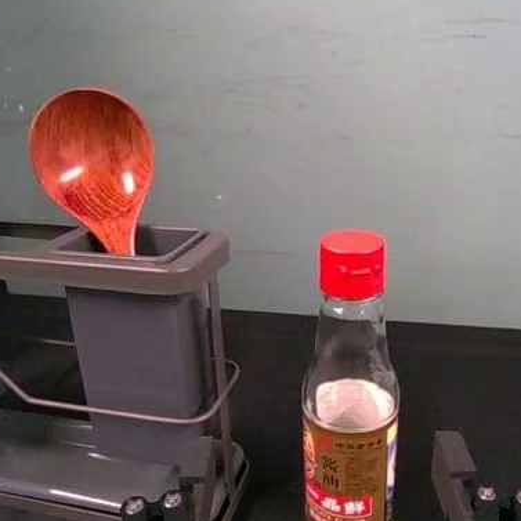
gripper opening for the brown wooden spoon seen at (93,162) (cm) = 6.1
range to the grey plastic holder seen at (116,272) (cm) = 24.2
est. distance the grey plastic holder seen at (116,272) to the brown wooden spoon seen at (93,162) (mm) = 75
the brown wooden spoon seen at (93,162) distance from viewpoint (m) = 0.284
